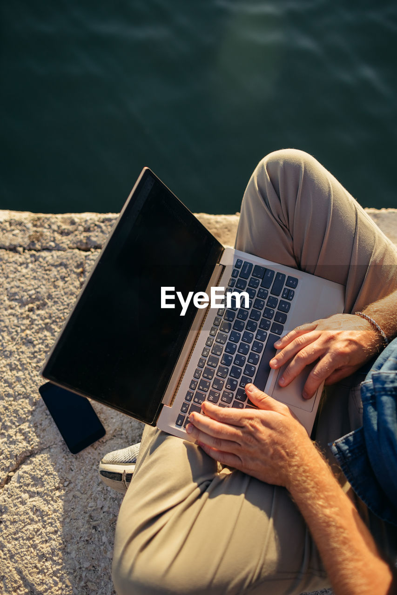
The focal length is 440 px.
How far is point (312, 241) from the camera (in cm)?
63.3
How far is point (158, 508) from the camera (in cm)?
52.9
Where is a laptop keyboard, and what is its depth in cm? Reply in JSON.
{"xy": [241, 340], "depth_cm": 61.6}
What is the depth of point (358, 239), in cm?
61.8
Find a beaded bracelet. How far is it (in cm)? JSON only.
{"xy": [373, 325], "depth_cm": 60.7}
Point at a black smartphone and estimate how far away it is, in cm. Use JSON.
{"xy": [72, 416], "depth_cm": 75.0}
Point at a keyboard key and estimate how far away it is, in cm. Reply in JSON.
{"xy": [265, 363], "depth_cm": 60.5}
